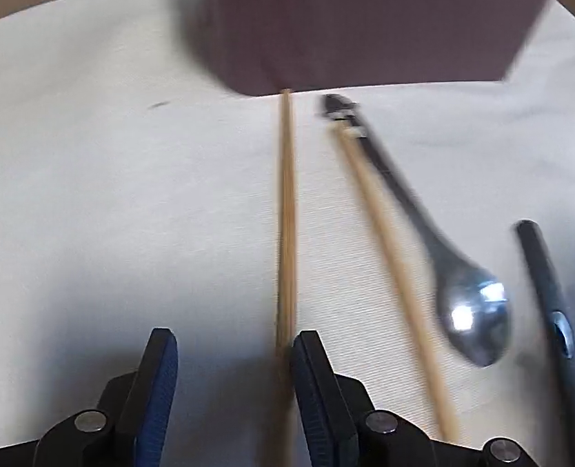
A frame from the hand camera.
**How far are pixel x=172, y=359 and pixel x=54, y=377 from each other?
[A] 7 centimetres
[B] 5 centimetres**
B

**Estimate depth: pixel x=406, y=310.
[A] 4 centimetres
[B] 14 centimetres
[C] 2 centimetres
[D] 7 centimetres**
B

**I'm trying to tell which is farther from the camera, pixel x=151, y=199 or pixel x=54, y=377.
[A] pixel x=54, y=377
[B] pixel x=151, y=199**
B

**Estimate the camera's range to pixel x=172, y=359.
[A] 11 centimetres
[B] 7 centimetres**
A

**How far does pixel x=447, y=235 lie from the point of view of this shot?
[A] 16 centimetres
[B] 9 centimetres**
A

**What distance separates pixel x=447, y=235 from pixel x=406, y=310?
[A] 1 centimetre
[B] 2 centimetres
[C] 8 centimetres
[D] 4 centimetres**
D

